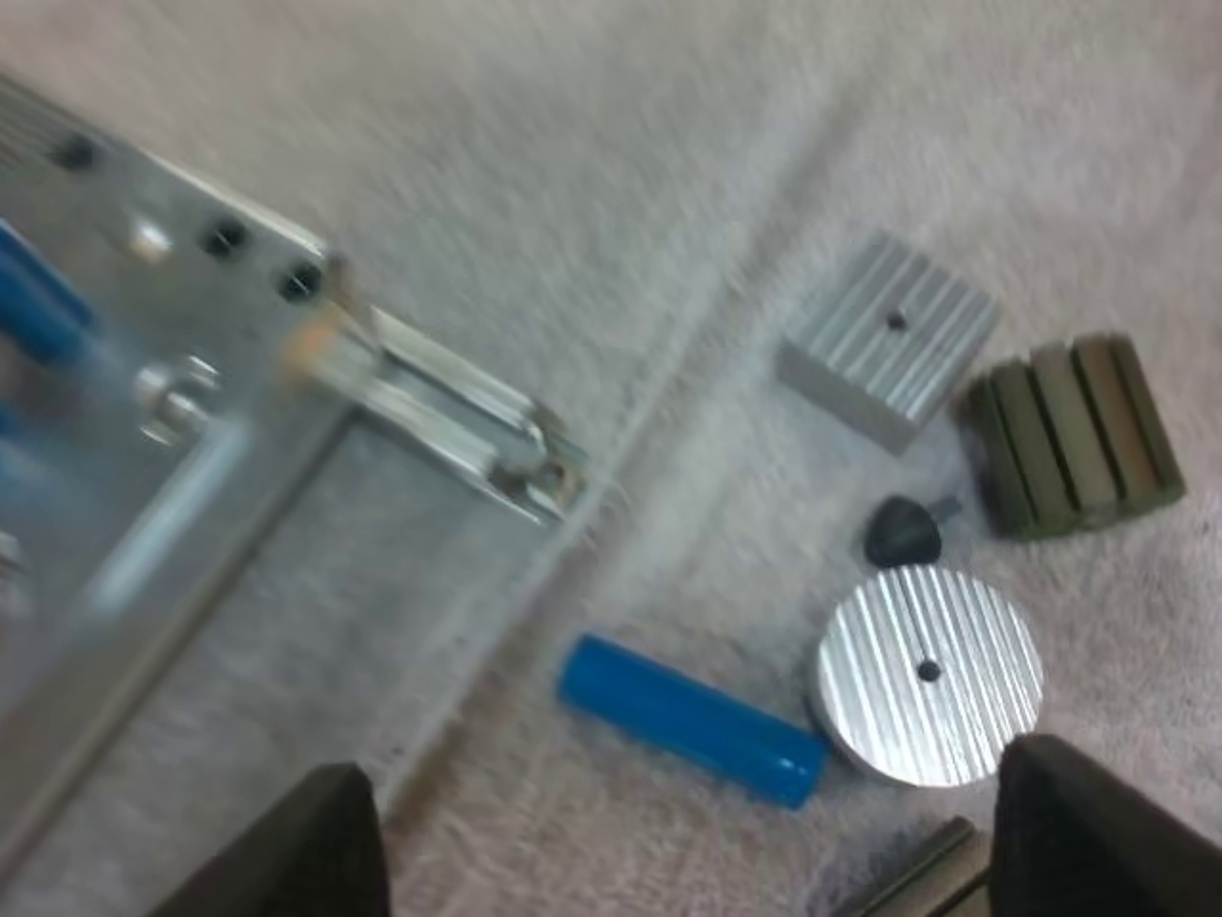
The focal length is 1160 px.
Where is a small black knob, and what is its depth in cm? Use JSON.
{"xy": [905, 532], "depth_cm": 28.0}
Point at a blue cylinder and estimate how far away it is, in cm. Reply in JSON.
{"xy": [692, 721], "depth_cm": 26.4}
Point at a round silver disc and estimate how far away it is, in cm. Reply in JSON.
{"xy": [928, 673], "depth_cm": 25.3}
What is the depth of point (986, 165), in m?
0.320
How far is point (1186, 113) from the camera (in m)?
0.324
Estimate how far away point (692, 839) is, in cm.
26.9
